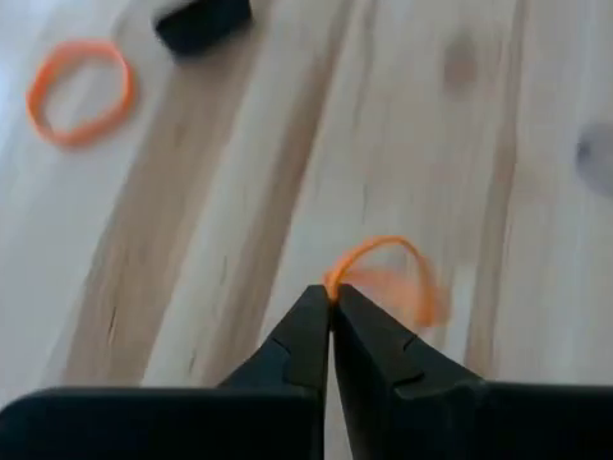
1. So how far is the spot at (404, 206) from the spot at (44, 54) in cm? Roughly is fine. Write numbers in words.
Twenty-two centimetres
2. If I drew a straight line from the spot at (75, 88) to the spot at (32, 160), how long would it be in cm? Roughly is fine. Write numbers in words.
Five centimetres
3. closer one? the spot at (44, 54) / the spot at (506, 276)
The spot at (506, 276)
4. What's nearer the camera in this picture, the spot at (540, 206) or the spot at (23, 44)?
The spot at (540, 206)
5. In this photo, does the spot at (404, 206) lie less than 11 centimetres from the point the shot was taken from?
No
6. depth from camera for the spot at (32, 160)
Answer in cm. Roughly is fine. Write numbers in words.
Twenty-one centimetres
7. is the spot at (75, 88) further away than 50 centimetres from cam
No
